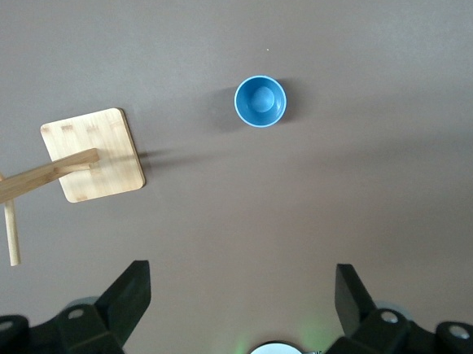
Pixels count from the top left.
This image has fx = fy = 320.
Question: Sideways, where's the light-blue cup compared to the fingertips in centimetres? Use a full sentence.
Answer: To be in line with the light-blue cup, the fingertips should slide 0.3 centimetres to the right.

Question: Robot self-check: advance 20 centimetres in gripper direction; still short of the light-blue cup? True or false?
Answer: true

